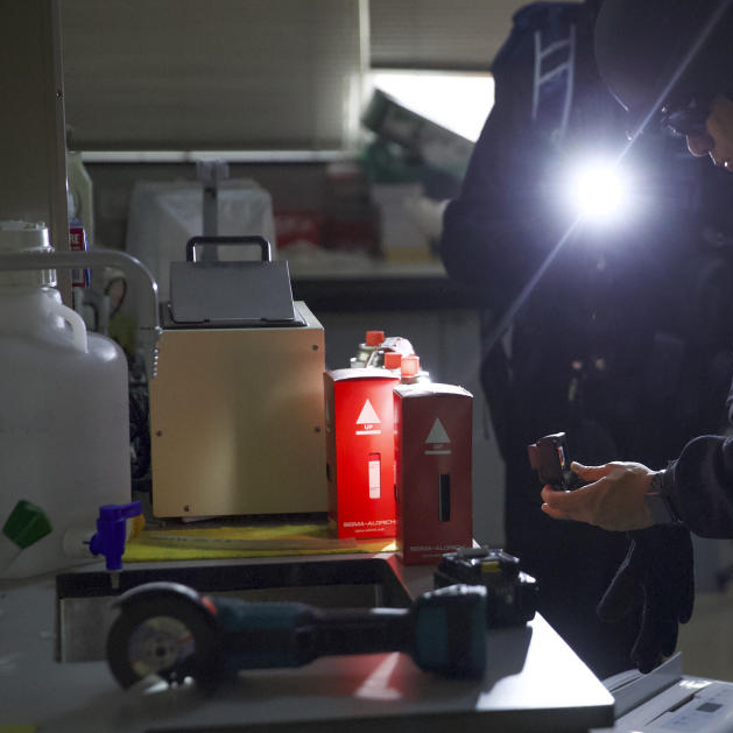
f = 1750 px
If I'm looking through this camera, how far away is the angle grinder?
around 5.8 feet
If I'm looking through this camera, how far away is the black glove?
around 7.3 feet
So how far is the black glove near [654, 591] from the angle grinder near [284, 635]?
around 2.0 feet
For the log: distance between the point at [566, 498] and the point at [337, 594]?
around 1.0 feet
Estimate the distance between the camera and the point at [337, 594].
around 7.3 feet
